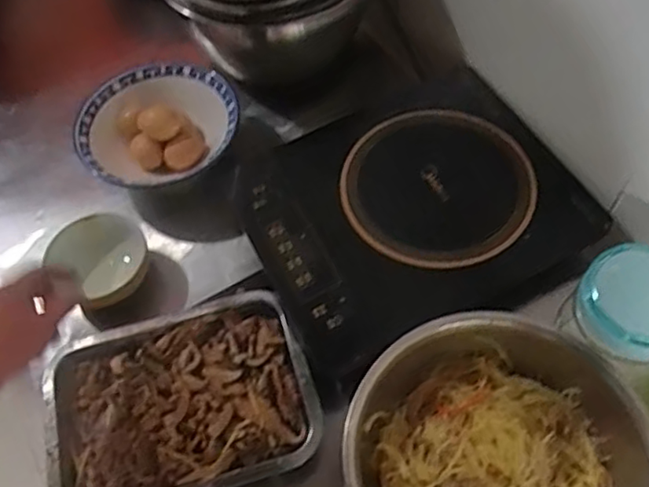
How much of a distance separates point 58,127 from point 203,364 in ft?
1.332

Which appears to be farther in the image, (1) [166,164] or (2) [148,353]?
(1) [166,164]

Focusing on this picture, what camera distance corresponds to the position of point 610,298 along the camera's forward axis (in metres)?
0.548

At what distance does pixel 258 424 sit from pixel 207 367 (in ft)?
0.247

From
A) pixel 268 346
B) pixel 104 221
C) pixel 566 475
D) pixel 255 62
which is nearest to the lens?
pixel 566 475

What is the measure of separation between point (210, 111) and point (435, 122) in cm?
28.0

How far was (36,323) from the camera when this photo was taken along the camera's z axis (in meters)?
0.509

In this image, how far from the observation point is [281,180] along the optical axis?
0.724 m

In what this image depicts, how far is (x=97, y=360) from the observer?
648mm

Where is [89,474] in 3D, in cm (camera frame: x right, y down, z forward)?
(-22.2, 21.8, 59.2)

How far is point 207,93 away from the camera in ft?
2.552

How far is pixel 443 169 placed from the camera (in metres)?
0.710

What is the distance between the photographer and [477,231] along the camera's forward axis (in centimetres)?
67.1

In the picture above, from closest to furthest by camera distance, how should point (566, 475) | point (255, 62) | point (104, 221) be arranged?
point (566, 475)
point (104, 221)
point (255, 62)

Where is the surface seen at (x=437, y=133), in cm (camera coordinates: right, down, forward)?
(13.1, -12.7, 72.8)

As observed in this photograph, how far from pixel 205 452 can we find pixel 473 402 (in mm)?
254

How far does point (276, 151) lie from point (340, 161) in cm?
7.9

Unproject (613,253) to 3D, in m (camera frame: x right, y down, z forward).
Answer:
(0.258, 0.009, 0.559)

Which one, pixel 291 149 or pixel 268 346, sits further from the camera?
pixel 291 149

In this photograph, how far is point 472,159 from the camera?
2.307 ft

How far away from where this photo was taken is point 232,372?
618 mm

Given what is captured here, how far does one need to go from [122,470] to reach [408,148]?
455 mm

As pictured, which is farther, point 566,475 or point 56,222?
point 56,222
